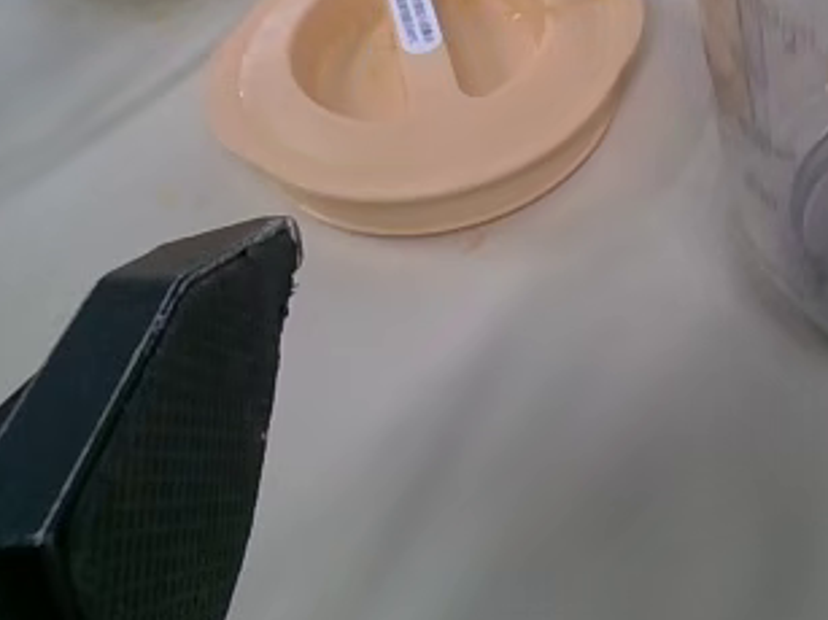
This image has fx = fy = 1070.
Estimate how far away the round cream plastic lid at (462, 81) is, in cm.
33.3
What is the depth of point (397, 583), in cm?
23.2
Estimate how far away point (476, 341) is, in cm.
27.4
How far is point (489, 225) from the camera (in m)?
0.299
